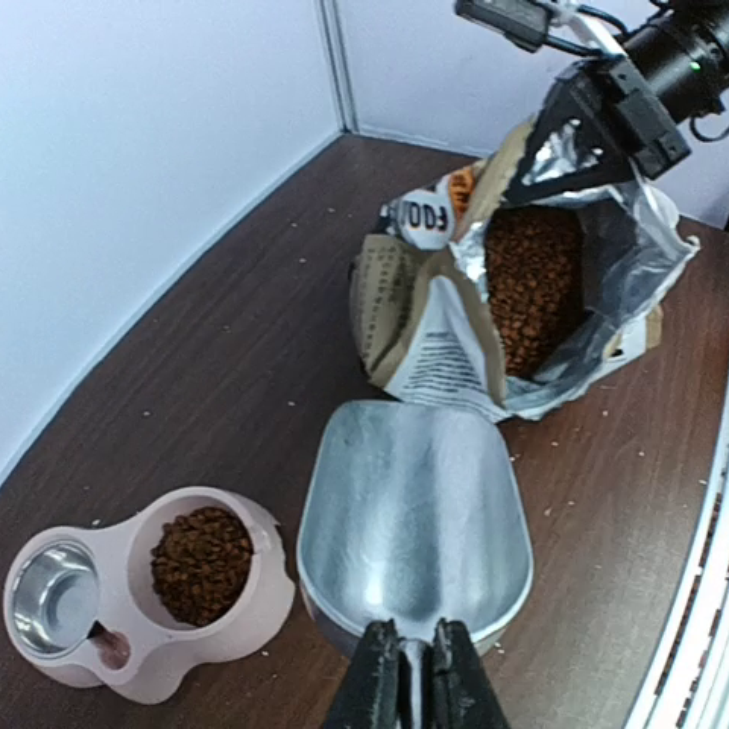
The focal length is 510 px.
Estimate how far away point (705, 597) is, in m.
0.36
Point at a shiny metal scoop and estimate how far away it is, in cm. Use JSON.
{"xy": [415, 539], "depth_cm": 11.5}
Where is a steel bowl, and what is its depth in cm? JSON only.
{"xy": [53, 600], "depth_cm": 38.8}
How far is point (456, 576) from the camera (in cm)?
10.9
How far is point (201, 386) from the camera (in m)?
0.55
